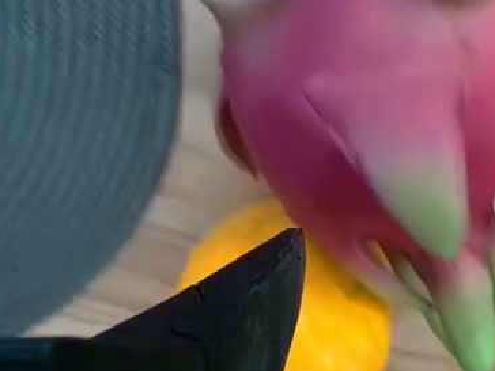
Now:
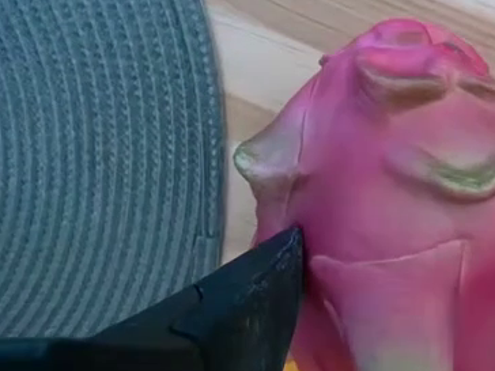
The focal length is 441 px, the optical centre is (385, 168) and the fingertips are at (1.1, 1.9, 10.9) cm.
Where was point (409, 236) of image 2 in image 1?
[410, 45]
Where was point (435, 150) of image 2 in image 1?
out of view
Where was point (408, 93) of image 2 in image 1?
out of view
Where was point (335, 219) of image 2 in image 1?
[328, 35]
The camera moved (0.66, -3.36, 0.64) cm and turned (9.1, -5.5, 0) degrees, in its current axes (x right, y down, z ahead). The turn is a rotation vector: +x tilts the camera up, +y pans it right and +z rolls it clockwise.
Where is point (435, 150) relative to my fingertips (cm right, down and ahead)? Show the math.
In image 1: out of view, so can't triangulate
Depth ≈ 9.6 cm
Right of the camera = (x - centre x) · depth / focal length = (435 - 385) · 9.6 / 441 = 1.1 cm
Down from the camera = (y - centre y) · depth / focal length = (150 - 168) · 9.6 / 441 = -0.4 cm
Offset = (right, down, depth) - fingertips = (1.1, -0.4, 9.6) - (1.1, 1.9, 10.9) = (0.0, -2.3, -1.3) cm
If I closed now, would that point be between the fingertips? no
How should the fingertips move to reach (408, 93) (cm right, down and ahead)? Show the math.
In image 1: out of view, so can't triangulate
Depth ≈ 9.7 cm
Right of the camera = (x - centre x) · depth / focal length = (408 - 385) · 9.7 / 441 = 0.5 cm
Down from the camera = (y - centre y) · depth / focal length = (93 - 168) · 9.7 / 441 = -1.6 cm
Offset = (right, down, depth) - fingertips = (0.5, -1.6, 9.7) - (1.1, 1.9, 10.9) = (-0.6, -3.5, -1.2) cm
If I closed now, would that point be between the fingertips? no
